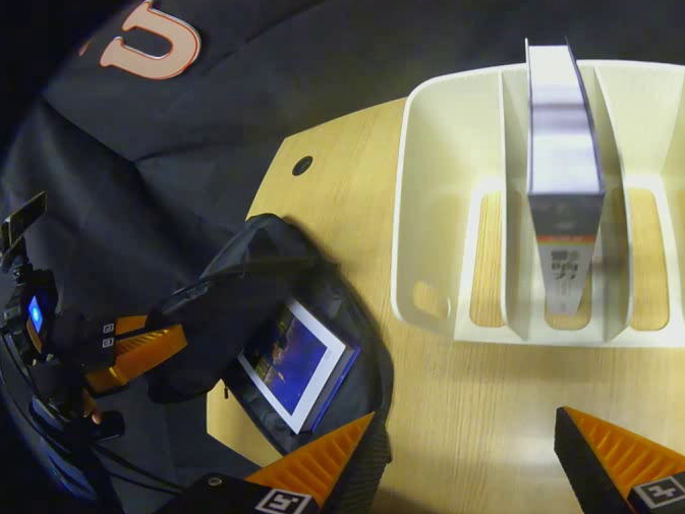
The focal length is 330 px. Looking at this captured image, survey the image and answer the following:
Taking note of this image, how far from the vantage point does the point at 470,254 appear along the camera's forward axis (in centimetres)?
34.6

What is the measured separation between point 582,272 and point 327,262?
371 mm

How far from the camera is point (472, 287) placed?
32.9 cm

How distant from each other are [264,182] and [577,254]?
2.522 feet

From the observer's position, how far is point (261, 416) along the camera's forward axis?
17.65 inches

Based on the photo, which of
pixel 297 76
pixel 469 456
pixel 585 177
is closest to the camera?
pixel 585 177

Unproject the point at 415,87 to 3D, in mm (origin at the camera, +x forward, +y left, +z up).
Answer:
(546, -107, 371)

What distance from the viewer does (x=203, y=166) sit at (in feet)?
3.071

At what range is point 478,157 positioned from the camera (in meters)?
0.330

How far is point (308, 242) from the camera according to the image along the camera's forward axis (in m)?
0.522

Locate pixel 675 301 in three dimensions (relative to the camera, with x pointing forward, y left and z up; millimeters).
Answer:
(180, -292, -39)

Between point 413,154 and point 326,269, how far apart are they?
0.810 ft

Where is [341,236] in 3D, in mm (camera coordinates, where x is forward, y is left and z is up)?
(512, 2, 35)

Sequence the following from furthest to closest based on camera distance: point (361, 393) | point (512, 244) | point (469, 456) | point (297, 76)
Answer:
point (297, 76) > point (361, 393) > point (469, 456) > point (512, 244)

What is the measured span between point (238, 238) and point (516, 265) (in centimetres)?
49.6

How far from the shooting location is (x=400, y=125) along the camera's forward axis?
55.6 cm

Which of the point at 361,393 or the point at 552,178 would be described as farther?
the point at 361,393

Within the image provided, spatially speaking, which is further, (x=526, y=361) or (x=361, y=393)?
(x=361, y=393)

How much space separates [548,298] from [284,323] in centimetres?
34.2

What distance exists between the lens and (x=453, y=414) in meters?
0.289

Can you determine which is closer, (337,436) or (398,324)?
(337,436)

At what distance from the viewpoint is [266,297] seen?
0.409 metres

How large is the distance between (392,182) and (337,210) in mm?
106
